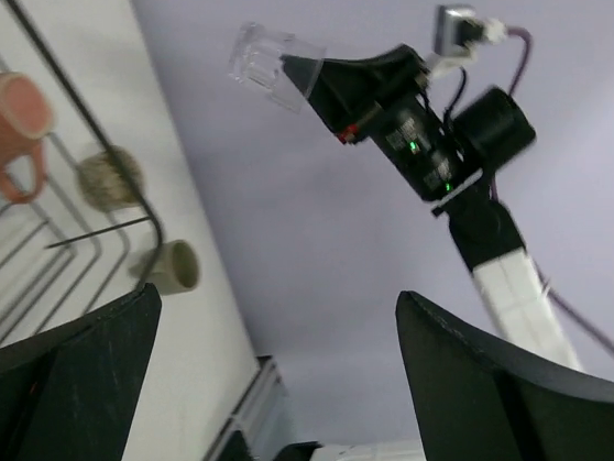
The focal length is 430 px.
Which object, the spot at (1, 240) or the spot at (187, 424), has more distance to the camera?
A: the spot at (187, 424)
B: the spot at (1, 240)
A: the spot at (187, 424)
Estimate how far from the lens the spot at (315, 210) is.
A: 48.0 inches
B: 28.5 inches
B: 28.5 inches
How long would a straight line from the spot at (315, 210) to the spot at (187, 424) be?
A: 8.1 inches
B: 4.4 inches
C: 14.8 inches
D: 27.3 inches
C: 14.8 inches
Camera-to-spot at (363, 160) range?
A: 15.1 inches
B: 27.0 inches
B: 27.0 inches
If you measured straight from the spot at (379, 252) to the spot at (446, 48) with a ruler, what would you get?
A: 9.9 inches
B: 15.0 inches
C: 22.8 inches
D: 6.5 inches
B: 15.0 inches
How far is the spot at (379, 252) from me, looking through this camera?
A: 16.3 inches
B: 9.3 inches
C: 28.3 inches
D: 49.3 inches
C: 28.3 inches
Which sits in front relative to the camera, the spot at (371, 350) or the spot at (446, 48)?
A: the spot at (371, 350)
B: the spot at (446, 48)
B: the spot at (446, 48)
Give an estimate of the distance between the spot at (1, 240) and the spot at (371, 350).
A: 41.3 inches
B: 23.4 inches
B: 23.4 inches
